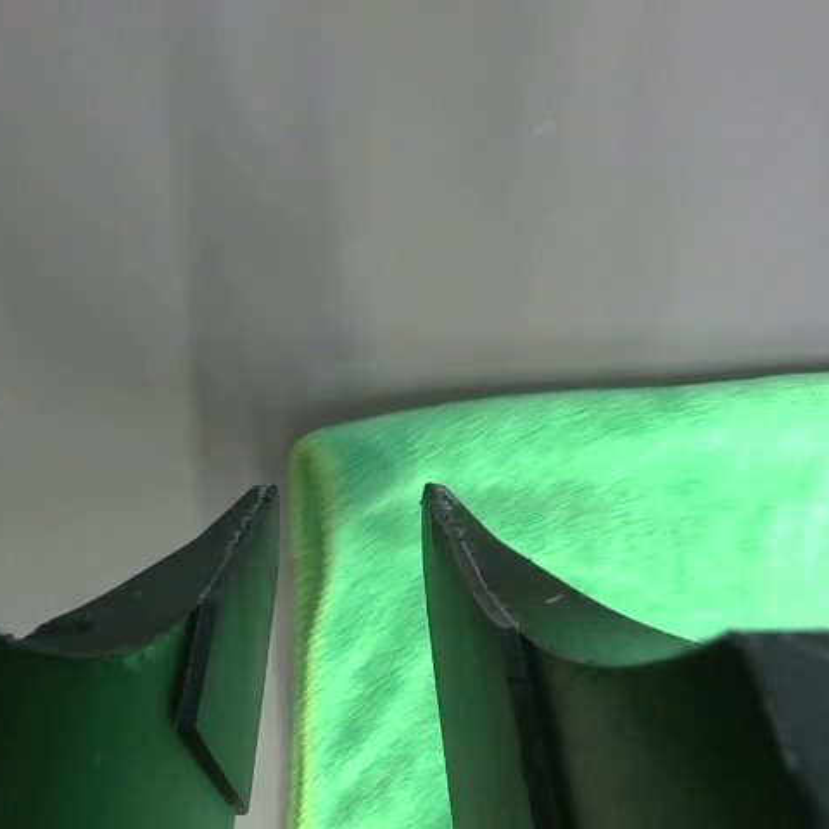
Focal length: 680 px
Is the green towel at (712, 508) left or right of the gripper, and by how much? Give it in millimeters. No need to be exact. Don't use digits.
Answer:
right: one hundred twenty-four millimetres
What's the depth of the green towel at (712, 508) in this frame? Give it in millimeters. No need to be exact. Don't use digits.
Answer:
two hundred twenty-eight millimetres
